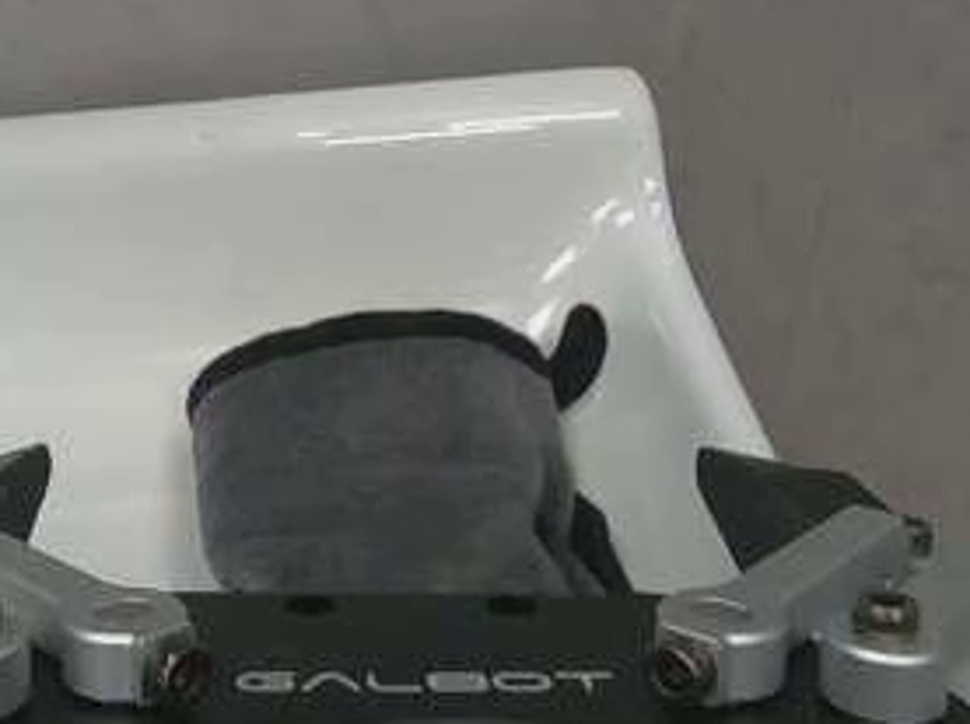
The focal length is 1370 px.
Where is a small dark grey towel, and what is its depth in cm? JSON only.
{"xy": [376, 449], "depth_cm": 30.4}
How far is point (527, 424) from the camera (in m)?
0.317
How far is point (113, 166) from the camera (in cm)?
37.4
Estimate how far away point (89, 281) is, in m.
0.377
